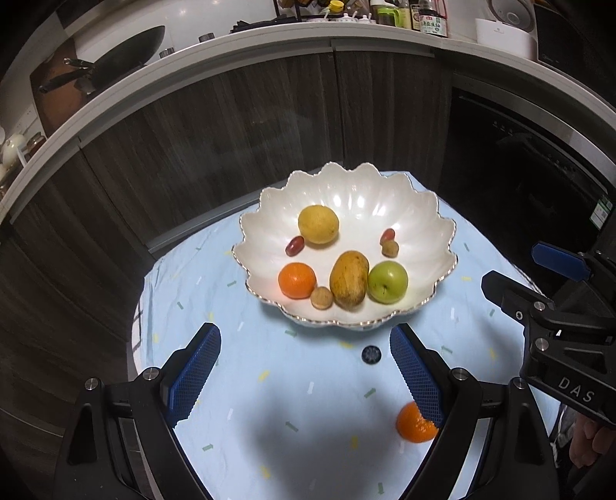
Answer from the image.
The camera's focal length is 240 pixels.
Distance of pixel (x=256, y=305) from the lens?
304 millimeters, roughly.
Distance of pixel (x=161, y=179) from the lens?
432 millimeters, roughly.
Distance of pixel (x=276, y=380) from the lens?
237 millimeters, roughly.
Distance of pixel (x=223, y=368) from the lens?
250 millimeters, roughly.
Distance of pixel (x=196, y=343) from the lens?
88 millimeters, roughly.
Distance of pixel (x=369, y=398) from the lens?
211 millimeters, roughly.
